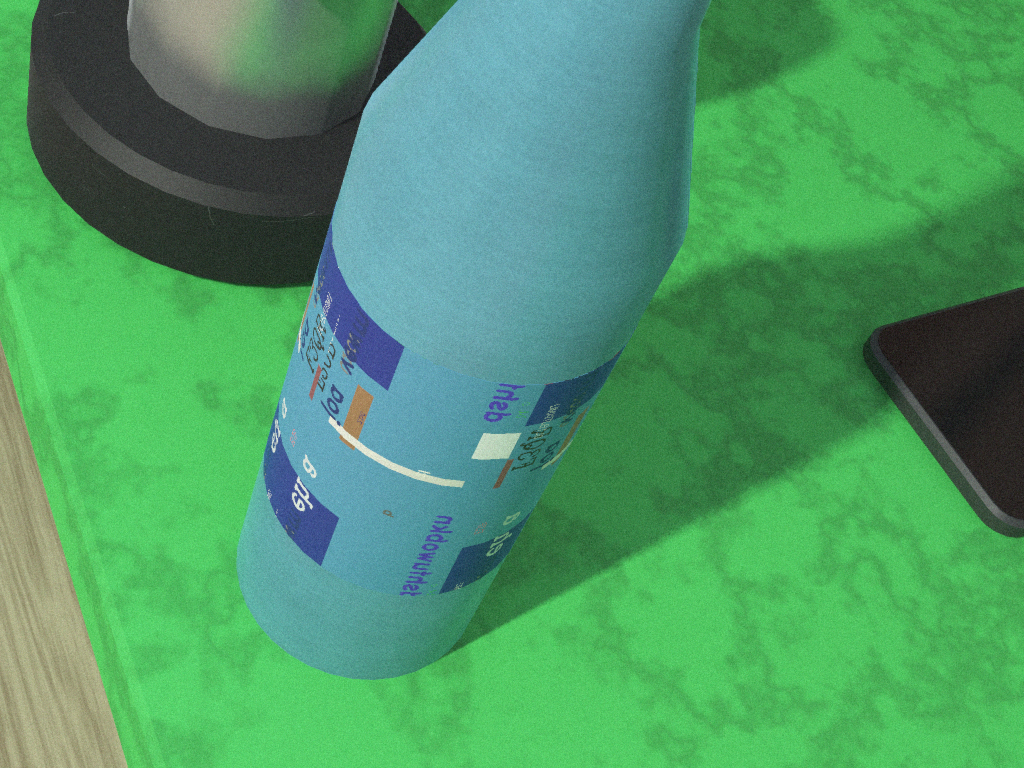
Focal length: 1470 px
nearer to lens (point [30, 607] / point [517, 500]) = point [517, 500]
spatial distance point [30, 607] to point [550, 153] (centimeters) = 90.1
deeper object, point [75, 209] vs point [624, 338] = point [75, 209]
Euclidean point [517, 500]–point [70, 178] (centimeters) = 17.0
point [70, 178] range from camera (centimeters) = 38.8
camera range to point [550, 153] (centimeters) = 22.4
